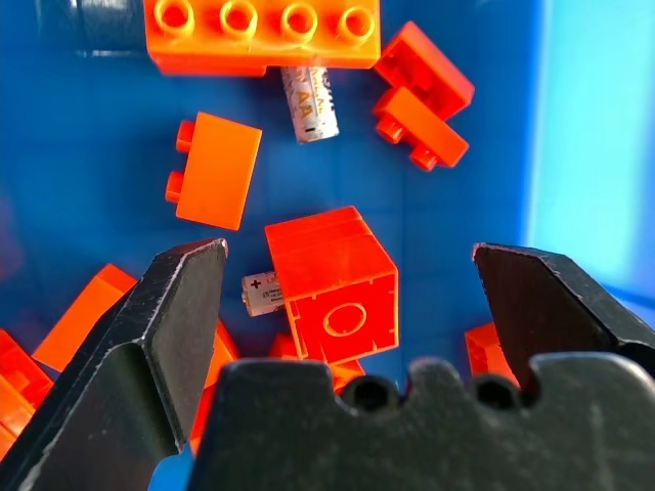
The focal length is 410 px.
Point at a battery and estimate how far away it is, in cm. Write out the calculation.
Location: (308, 91)
Opposite edges: (290, 106), (332, 97)
Size in the image = sqrt((332 - 290)**2 + (106 - 97)**2) = 43 px
Actual size ~ 1.3 cm
Depth = focal length * actual size / size in the image = 410 * 1.3 / 43 = 12.4 cm
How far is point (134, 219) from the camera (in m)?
0.132
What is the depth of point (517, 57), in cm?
12.8
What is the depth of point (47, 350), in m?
0.116
